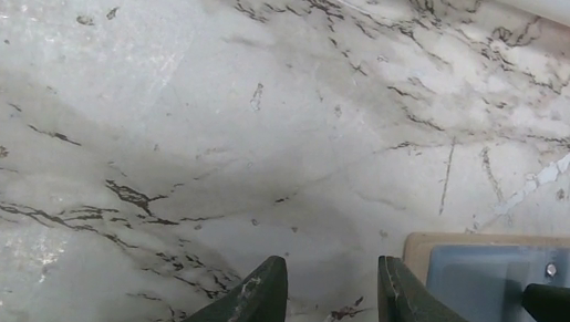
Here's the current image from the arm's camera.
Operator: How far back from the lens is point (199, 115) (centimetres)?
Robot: 16.5 centimetres, roughly.
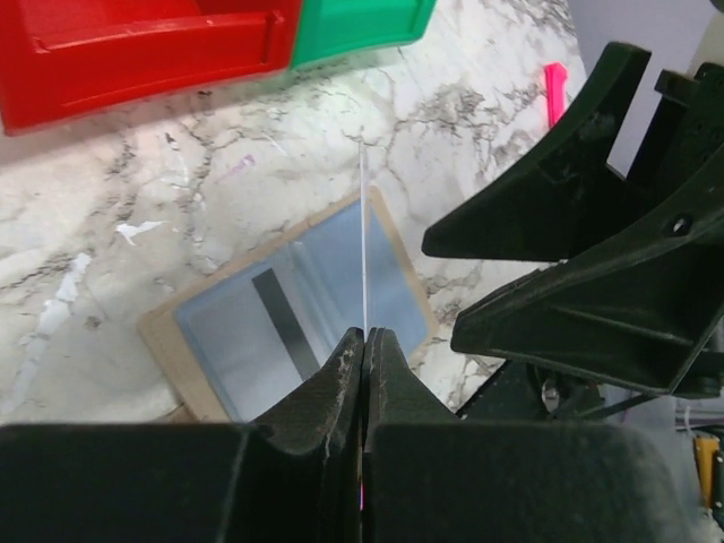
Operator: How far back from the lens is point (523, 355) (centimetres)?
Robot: 17.4 centimetres, roughly.
